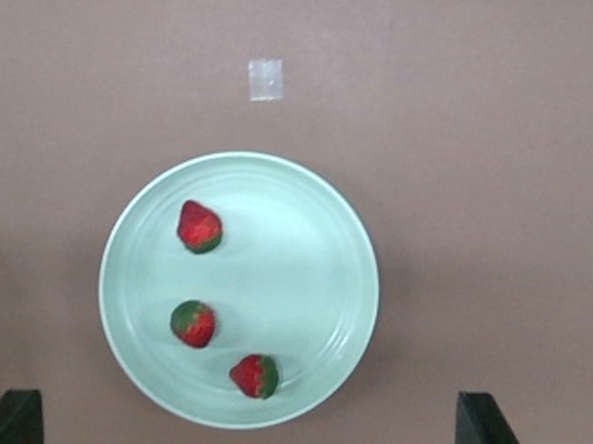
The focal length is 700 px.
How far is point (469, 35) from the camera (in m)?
0.52
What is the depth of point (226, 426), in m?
0.49
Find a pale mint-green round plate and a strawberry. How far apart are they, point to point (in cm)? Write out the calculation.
Pale mint-green round plate: at (287, 280), depth ≈ 51.5 cm
Strawberry: at (256, 374), depth ≈ 49.4 cm
Difference across the image ≈ 6.6 cm
Depth difference = 51.5 - 49.4 = 2.1 cm
Total distance = sqrt(difference across the image^2 + depth difference^2) = sqrt(6.6^2 + 2.1^2) = 6.9 cm
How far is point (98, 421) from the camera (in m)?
0.52
